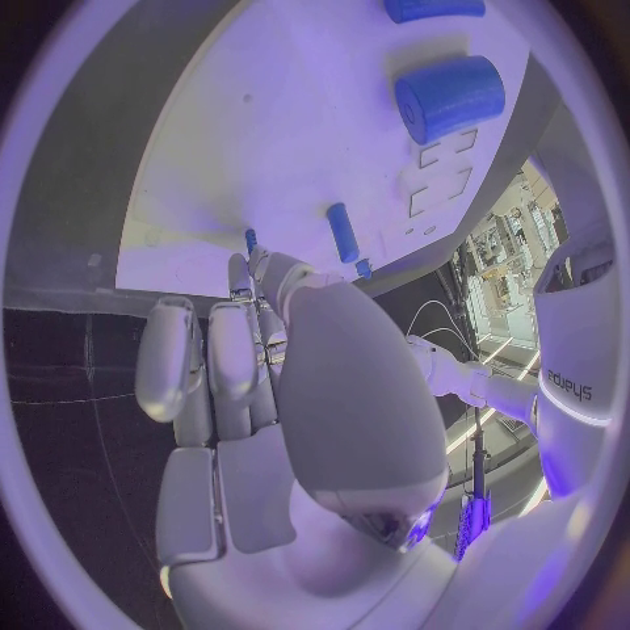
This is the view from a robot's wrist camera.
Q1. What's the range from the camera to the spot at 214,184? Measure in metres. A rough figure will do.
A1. About 0.09m.

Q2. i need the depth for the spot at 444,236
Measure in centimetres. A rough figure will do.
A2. Looks like 29cm.

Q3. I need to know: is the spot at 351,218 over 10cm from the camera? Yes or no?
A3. yes

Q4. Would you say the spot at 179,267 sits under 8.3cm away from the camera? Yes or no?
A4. no

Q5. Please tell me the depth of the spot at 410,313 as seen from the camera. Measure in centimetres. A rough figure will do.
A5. Looks like 67cm.

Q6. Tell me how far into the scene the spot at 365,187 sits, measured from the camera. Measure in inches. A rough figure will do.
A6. 5in.

